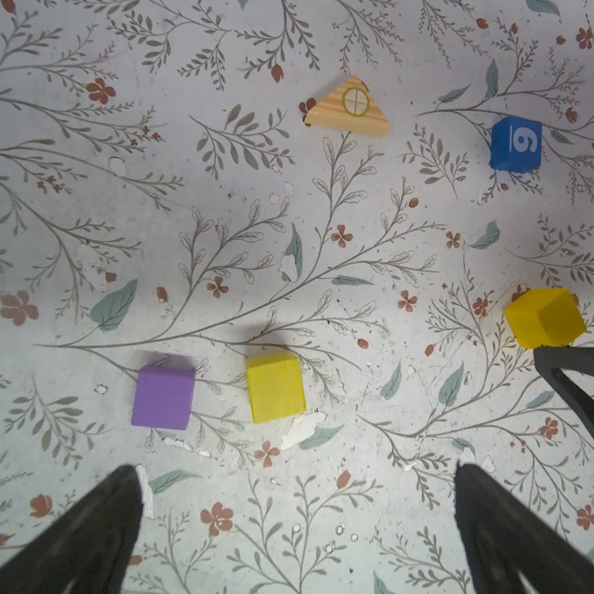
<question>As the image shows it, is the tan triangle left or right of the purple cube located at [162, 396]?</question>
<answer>right</answer>
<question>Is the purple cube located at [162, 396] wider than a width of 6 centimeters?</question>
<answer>no</answer>
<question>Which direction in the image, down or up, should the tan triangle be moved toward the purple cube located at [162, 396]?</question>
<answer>down</answer>
